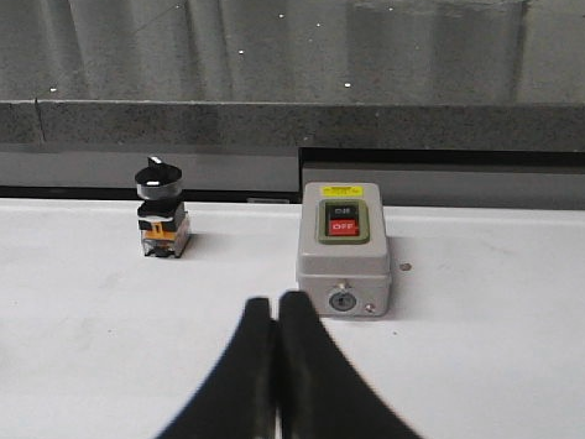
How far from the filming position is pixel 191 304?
1.376 ft

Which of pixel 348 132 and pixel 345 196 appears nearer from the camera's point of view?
pixel 345 196

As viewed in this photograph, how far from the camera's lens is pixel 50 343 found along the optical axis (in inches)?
15.26

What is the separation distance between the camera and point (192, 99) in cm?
50.0

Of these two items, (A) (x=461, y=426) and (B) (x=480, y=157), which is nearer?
(A) (x=461, y=426)

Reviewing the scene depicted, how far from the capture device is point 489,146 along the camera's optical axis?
19.06 inches

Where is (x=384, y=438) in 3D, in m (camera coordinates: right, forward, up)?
(0.010, 0.070, -0.024)

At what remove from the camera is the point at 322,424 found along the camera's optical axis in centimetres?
7.4

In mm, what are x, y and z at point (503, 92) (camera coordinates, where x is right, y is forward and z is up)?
(172, 498, 104)

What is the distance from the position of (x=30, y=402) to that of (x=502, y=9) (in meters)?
0.723

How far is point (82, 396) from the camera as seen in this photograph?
0.350 meters

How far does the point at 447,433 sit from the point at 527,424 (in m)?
0.042

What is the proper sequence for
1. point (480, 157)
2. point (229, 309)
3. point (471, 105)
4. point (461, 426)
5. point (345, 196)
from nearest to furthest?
point (461, 426) → point (229, 309) → point (345, 196) → point (471, 105) → point (480, 157)

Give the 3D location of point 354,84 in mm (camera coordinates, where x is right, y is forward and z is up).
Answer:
(54, 524, 117)

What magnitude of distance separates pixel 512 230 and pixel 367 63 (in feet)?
0.687

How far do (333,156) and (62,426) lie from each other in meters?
0.299

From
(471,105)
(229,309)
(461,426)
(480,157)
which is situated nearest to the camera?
(461,426)

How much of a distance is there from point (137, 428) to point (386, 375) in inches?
5.52

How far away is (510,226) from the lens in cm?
49.8

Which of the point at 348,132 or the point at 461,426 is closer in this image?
the point at 461,426

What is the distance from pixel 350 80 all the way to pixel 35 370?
340mm

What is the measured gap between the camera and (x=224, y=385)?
82 millimetres

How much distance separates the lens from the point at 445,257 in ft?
1.513
